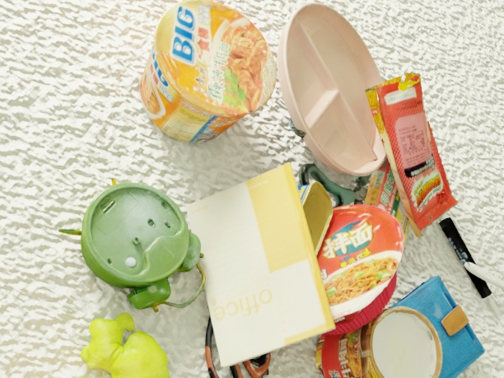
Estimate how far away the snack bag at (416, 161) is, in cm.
104.1
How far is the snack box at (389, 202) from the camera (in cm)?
107.0
